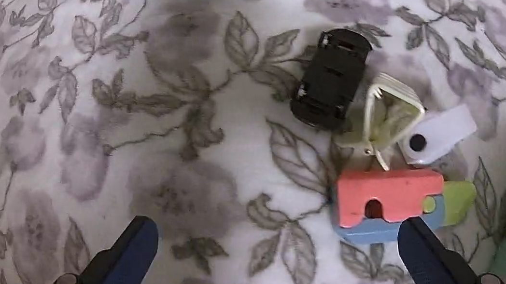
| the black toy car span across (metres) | 0.033 |
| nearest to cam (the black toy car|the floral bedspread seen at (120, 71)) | black toy car |
